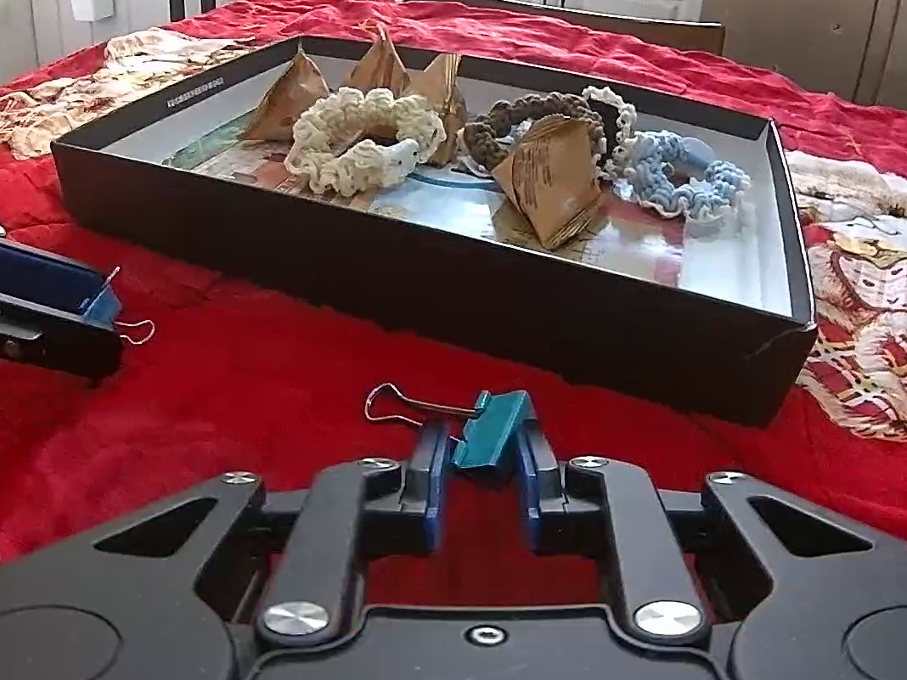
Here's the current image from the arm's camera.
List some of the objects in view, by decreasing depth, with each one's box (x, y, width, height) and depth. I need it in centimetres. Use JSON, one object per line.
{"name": "brown triangular packet", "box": [343, 26, 67, 71], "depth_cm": 34.1}
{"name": "brown triangular packet", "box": [403, 53, 65, 113], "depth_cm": 31.2}
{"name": "brown triangular packet", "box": [240, 48, 90, 95], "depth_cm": 31.2}
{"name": "dark brown scrunchie", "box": [463, 93, 143, 78], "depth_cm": 31.0}
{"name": "cream scrunchie", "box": [284, 87, 162, 110], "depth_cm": 29.4}
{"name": "light blue scrunchie", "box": [624, 131, 127, 91], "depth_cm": 28.9}
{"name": "brown triangular packet", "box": [493, 115, 109, 135], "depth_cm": 25.5}
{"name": "black shallow box", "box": [54, 39, 761, 385], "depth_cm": 17.5}

